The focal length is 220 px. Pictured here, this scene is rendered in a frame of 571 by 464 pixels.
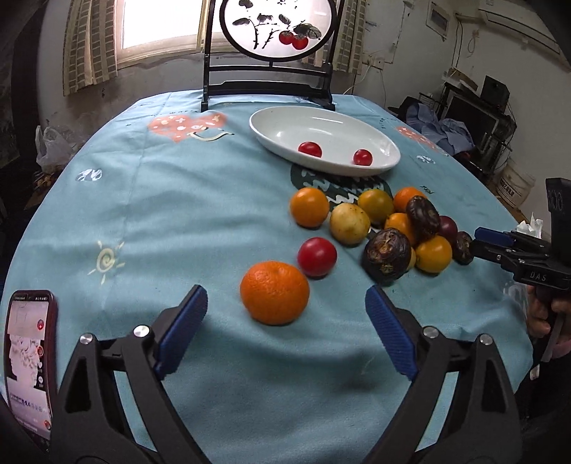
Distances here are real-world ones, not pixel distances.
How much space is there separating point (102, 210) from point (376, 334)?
29.1cm

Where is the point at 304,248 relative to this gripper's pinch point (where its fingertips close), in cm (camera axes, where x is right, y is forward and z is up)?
(1.5, 3.6, 1.8)

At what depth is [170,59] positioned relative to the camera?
75.8 cm

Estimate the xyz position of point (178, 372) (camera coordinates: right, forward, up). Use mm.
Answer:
(-66, 102, -91)

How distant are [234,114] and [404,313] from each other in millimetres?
459

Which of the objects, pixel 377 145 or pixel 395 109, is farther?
pixel 395 109

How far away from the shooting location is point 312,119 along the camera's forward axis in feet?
1.364

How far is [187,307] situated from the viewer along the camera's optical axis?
88 mm

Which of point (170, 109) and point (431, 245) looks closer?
point (431, 245)

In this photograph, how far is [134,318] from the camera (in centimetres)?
11.5

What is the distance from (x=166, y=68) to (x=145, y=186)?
1.052 m

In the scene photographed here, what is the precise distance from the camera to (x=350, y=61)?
0.888m

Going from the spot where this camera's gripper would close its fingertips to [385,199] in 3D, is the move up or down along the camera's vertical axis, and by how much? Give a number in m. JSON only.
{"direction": "up", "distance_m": 0.063}

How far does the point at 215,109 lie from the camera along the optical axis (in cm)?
44.0

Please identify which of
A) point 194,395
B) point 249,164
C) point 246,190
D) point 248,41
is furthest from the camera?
point 248,41

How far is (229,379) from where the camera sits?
106 mm

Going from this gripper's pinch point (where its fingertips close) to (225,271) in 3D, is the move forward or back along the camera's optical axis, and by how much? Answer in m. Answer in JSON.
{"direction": "forward", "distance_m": 0.034}

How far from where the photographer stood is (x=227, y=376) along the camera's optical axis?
0.352 feet

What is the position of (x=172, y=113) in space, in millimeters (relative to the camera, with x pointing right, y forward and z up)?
(-261, 409, 260)

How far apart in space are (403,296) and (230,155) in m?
0.269

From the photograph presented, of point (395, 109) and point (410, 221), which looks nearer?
point (410, 221)

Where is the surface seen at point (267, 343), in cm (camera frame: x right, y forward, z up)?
(-1.1, 11.8, -7.0)

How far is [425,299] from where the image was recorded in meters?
0.163

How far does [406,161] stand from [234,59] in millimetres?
1037

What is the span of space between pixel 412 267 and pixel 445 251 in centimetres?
3.8

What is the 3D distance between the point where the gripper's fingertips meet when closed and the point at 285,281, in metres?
0.002

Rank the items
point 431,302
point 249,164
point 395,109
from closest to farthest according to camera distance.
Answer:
point 431,302, point 249,164, point 395,109
